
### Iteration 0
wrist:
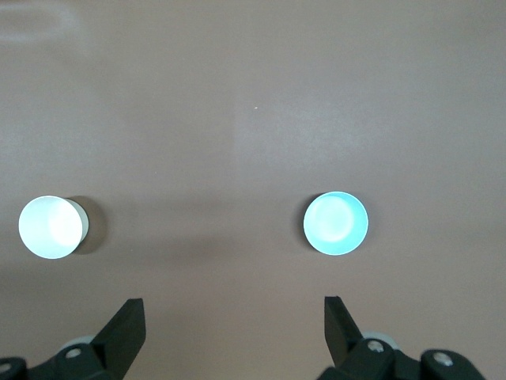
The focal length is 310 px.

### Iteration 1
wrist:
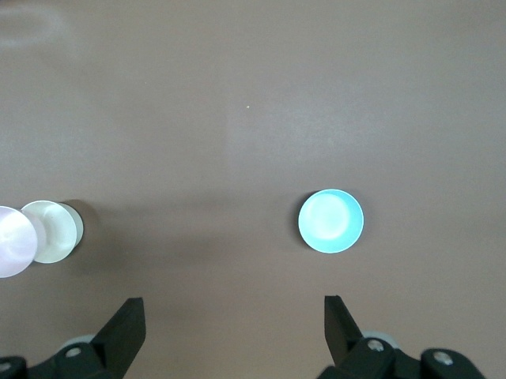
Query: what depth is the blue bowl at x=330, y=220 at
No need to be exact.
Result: 0.59 meters
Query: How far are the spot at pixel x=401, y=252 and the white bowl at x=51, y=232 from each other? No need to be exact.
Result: 0.68 meters
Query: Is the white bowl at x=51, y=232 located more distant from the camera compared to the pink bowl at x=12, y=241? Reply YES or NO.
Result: YES
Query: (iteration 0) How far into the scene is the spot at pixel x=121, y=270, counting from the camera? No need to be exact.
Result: 0.62 meters
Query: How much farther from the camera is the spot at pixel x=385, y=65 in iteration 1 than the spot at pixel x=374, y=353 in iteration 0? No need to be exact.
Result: 0.47 meters
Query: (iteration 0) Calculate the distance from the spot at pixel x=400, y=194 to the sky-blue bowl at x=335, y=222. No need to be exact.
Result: 0.14 meters
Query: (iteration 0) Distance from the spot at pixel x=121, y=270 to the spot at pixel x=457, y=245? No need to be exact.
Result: 0.68 meters
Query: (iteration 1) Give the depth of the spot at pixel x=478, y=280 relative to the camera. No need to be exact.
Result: 0.61 meters
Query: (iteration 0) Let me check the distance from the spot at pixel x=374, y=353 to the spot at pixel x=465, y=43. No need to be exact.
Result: 0.68 meters
